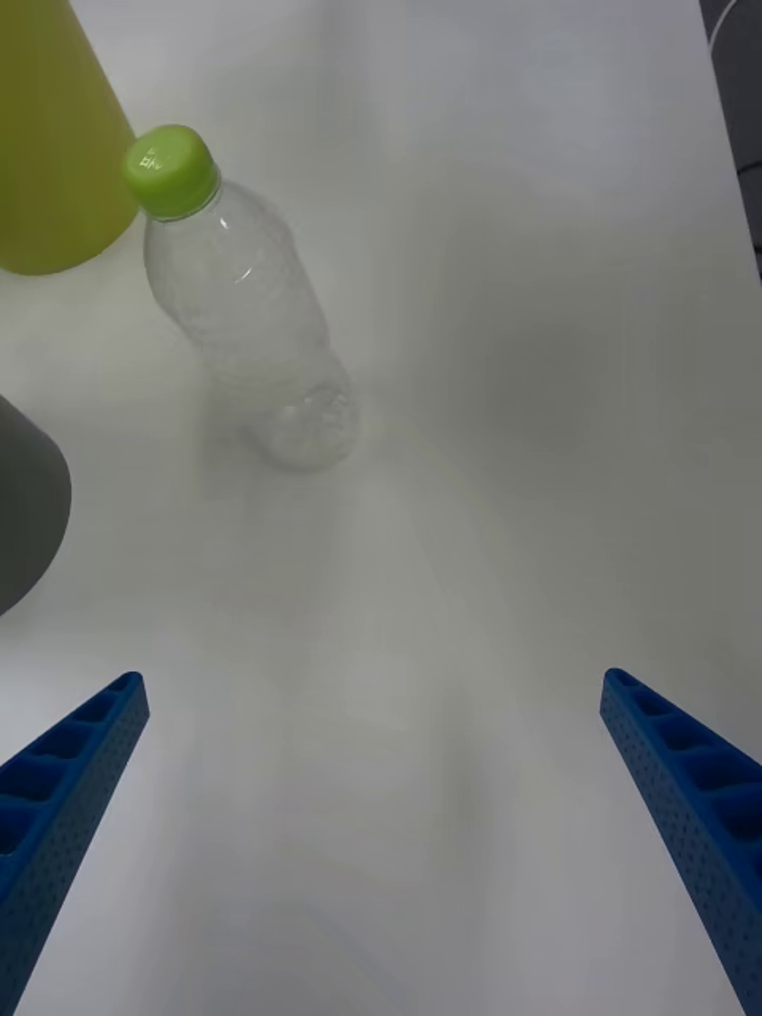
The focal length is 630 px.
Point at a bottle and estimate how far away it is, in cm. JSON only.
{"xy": [238, 283], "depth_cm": 24.6}
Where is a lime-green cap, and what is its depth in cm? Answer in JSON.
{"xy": [173, 170], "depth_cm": 21.0}
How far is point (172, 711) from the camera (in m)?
0.358
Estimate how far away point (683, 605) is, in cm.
33.1
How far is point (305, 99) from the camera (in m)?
0.517
